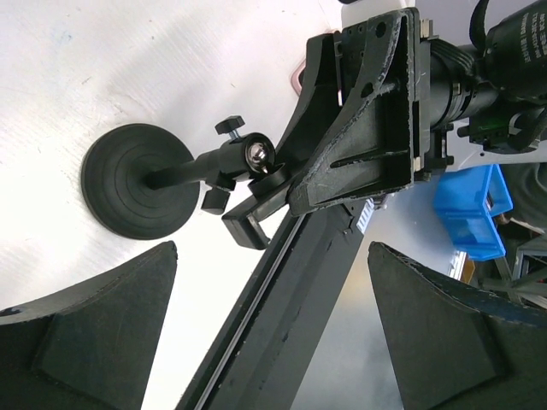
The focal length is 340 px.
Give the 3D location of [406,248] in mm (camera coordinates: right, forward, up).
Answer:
(272, 696, -79)

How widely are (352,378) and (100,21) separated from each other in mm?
591

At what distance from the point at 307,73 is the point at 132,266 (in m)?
0.183

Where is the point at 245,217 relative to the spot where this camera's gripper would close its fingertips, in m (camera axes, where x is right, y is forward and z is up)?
(-0.014, 0.027, 0.013)

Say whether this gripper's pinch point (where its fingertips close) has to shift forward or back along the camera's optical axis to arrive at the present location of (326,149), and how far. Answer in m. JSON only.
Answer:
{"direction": "forward", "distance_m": 0.039}

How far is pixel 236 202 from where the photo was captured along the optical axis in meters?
0.401

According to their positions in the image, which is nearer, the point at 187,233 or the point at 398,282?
the point at 398,282

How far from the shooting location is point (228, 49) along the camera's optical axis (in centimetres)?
39.7

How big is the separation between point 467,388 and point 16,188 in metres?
0.309

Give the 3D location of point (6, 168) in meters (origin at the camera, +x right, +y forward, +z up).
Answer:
(-0.205, 0.252, 0.032)

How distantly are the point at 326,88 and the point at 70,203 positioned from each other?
22.8 cm

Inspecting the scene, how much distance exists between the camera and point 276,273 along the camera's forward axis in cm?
44.4

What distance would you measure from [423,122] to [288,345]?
1.152 feet

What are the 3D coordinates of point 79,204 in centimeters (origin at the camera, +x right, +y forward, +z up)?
(-16.8, 28.6, 0.5)

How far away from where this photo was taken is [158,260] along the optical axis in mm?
126

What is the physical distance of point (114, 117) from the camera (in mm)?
307

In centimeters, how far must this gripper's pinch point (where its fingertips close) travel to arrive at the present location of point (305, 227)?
33.2

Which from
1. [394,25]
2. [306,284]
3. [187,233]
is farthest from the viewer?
[306,284]

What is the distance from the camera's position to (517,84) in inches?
8.14

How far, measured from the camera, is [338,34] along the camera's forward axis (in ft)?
0.743

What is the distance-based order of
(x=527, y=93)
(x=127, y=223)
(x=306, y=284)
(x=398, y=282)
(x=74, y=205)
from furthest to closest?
(x=306, y=284) → (x=127, y=223) → (x=74, y=205) → (x=527, y=93) → (x=398, y=282)

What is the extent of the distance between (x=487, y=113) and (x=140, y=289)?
269mm

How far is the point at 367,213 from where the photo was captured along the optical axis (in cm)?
58.9

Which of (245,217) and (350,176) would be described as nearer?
(245,217)

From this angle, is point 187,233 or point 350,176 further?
point 187,233

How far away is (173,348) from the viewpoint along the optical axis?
1.127ft

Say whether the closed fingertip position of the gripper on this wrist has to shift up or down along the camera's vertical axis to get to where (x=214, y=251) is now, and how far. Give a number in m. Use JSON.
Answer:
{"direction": "down", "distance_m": 0.029}
